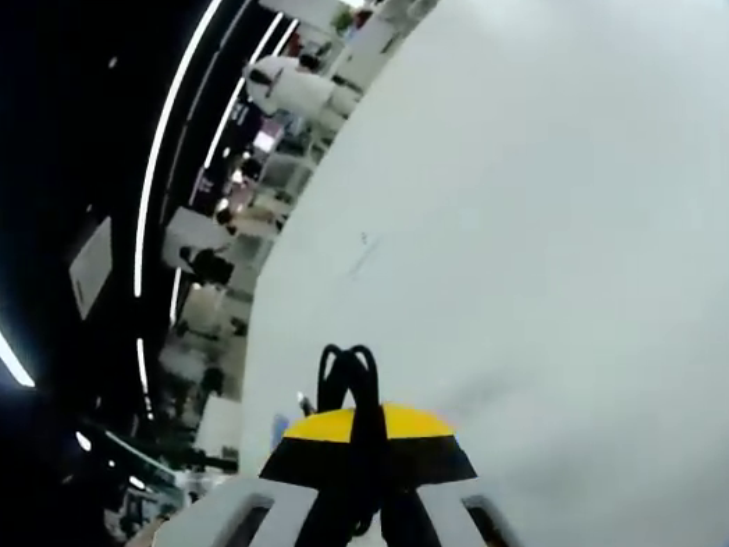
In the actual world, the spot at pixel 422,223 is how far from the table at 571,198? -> 0.17 m
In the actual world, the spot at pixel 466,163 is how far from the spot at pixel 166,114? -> 4.41 m
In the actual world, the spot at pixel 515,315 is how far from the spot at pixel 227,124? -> 3.45 m
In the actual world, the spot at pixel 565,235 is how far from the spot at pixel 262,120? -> 3.36 m
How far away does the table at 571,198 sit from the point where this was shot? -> 0.17 m
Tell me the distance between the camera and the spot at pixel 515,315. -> 0.18 m
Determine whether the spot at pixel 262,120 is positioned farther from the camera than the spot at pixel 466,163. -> yes
